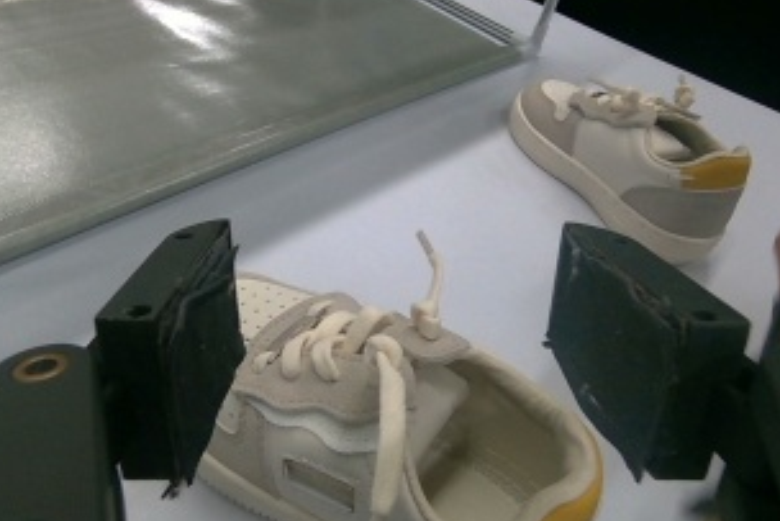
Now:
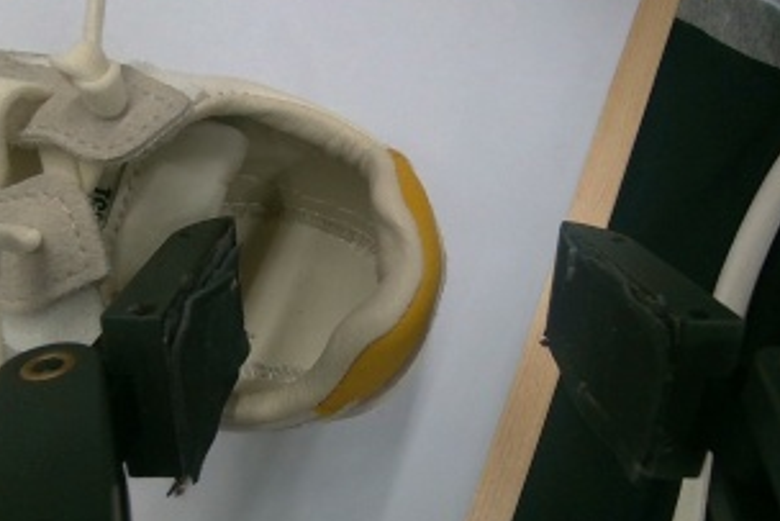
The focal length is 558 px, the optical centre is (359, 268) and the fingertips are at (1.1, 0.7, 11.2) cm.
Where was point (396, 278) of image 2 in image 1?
[578, 471]
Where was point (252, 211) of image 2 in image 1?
[443, 450]
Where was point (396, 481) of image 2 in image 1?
out of view
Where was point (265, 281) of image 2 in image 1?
[444, 495]
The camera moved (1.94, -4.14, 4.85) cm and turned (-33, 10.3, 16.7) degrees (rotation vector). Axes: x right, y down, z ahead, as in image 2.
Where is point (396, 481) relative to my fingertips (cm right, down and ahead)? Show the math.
In image 1: out of view, so can't triangulate
Depth by eye ≈ 14.9 cm
Right of the camera = (x - centre x) × depth / focal length = (396 - 359) × 14.9 / 558 = 1.0 cm
Down from the camera = (y - centre y) × depth / focal length = (481 - 268) × 14.9 / 558 = 5.7 cm
Offset = (right, down, depth) - fingertips = (1.0, 5.7, 14.9) - (1.1, 0.7, 11.2) = (-0.1, 5.0, 3.7) cm
If I closed now, would that point be between the fingertips? no
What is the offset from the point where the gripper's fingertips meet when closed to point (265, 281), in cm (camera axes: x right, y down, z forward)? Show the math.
In image 1: (444, 495)
Lens distortion: small
Without the rotation = (444, 495) rotated by (33, -10.3, -16.7) degrees = (352, 146)
Disparity in y = 146 - 281 = -135 px
Pixels from centre = 146 - 268 = -122 px
Depth = (focal length × move down - pixels from centre × move ahead) / disparity = (558 × (-4.14) - (-122) × 4.85) / (-135) = (-2310.12 - (-591.7)) / (-135) = -1718.42 / (-135) = 12.7 cm
Right of the camera = (x - centre x) × depth / focal length = (265 - 359) × 12.7 / 558 = -2.1 cm
Down from the camera = (y - centre y) × depth / focal length = (281 - 268) × 12.7 / 558 = 0.3 cm
Offset = (right, down, depth) - fingertips = (-2.1, 0.3, 12.7) - (1.1, 0.7, 11.2) = (-3.2, -0.4, 1.5) cm
If I closed now, would that point be between the fingertips? maybe
